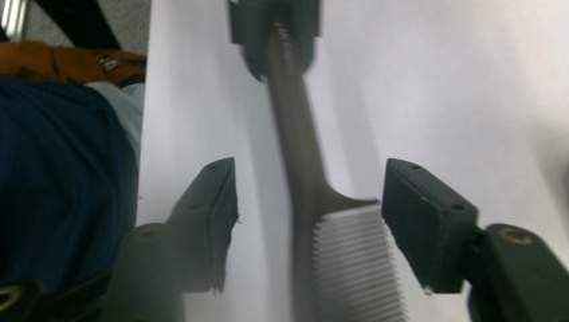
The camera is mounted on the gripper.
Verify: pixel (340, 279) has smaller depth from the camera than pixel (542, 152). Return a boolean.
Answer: true
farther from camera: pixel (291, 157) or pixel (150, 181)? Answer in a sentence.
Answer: Between pixel (291, 157) and pixel (150, 181), the more distant from the lens is pixel (150, 181).
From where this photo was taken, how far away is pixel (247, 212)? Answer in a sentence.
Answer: Pixel (247, 212) sits 197 mm from the camera.
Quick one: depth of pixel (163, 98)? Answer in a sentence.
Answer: The range from the camera to pixel (163, 98) is 222 mm.
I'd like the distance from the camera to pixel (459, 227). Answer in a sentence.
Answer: The camera is separated from pixel (459, 227) by 69 mm.
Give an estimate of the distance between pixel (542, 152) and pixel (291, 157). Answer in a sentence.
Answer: Pixel (291, 157) lies at a distance from pixel (542, 152) of about 185 mm.
